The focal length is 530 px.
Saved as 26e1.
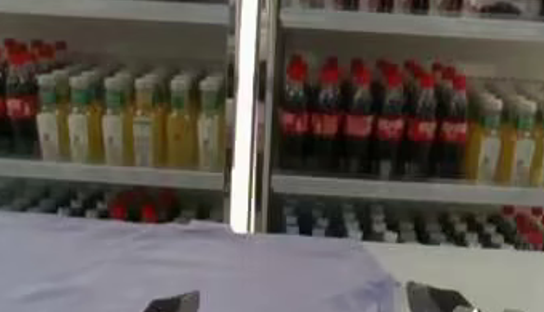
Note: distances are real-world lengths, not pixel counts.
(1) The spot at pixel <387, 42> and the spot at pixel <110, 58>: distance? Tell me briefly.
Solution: That's roughly 0.76 m.
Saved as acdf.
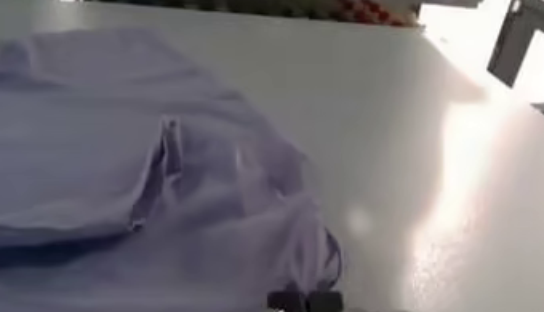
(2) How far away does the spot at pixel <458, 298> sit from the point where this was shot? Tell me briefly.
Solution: Its depth is about 0.29 m.
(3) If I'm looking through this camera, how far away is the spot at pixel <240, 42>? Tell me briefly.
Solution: It's roughly 0.58 m from the lens.
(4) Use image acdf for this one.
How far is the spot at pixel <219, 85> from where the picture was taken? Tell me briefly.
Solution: 0.46 m.
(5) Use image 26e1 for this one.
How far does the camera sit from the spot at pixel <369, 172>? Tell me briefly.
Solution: Its depth is about 1.20 m.
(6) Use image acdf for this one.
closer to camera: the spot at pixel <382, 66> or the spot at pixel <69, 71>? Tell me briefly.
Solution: Going with the spot at pixel <69, 71>.
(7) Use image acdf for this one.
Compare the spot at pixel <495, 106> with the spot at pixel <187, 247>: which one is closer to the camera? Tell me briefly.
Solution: the spot at pixel <187, 247>
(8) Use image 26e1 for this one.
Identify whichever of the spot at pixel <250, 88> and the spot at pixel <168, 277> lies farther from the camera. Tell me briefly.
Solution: The spot at pixel <250, 88> is deeper.
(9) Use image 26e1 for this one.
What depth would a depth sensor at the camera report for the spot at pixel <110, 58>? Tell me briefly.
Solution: Looks like 1.50 m.
